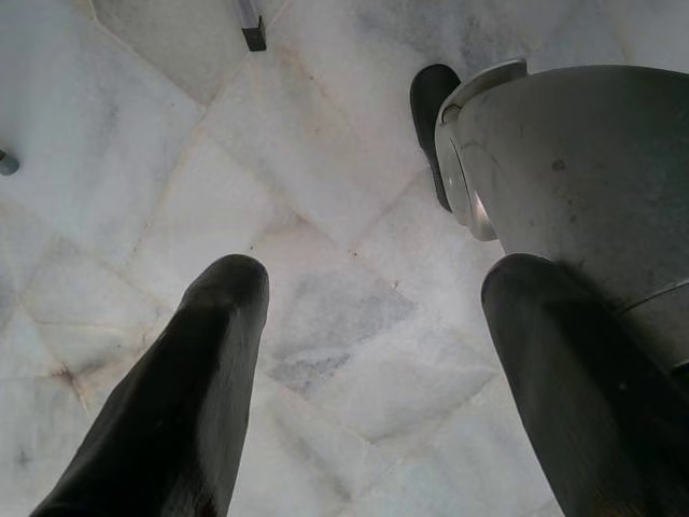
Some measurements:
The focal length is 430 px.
which nearer the spot at (494,455) vs the marble floor at pixel (323,214): marble floor at pixel (323,214)
the spot at (357,393) or the spot at (355,44) nearer camera: spot at (355,44)
spatial distance the marble floor at pixel (323,214) to the spot at (439,80) (centimeters): 22.6
the spot at (382,291) distance to camera (centimeters): 63.4
